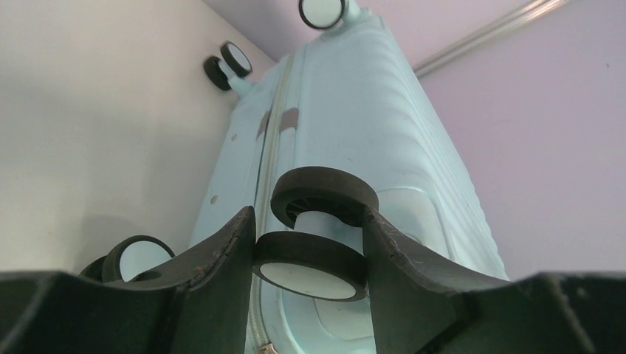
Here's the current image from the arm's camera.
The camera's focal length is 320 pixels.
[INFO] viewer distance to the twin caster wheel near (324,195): 13.7 cm
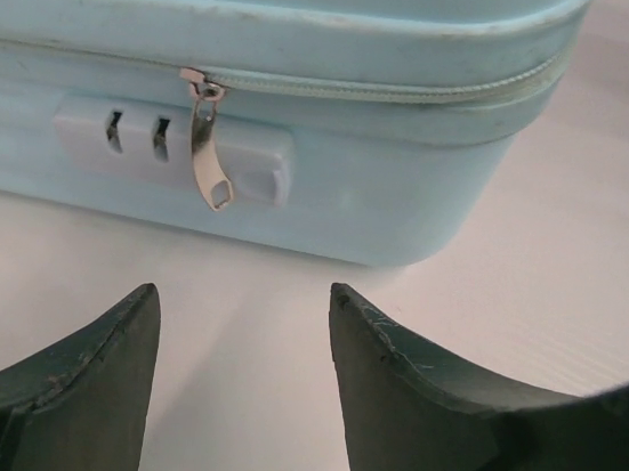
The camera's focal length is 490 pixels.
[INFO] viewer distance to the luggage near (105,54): 13.3 cm
